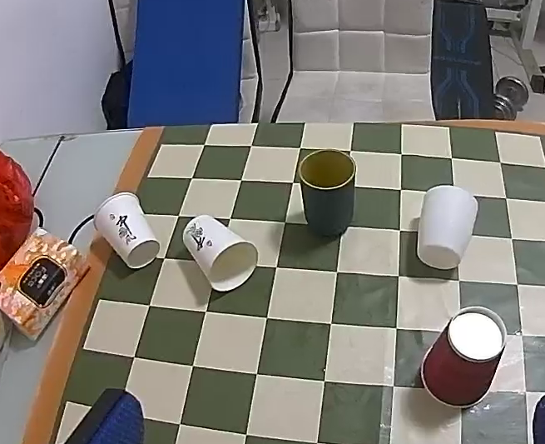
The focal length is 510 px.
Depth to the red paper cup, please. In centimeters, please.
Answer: 46.1 centimeters
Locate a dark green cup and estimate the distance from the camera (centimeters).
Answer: <326, 192>, 62.2 centimeters
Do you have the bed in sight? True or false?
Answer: false
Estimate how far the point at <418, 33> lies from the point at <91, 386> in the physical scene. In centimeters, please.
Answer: 120.5 centimeters
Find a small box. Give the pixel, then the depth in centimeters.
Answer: <39, 282>, 64.6 centimeters
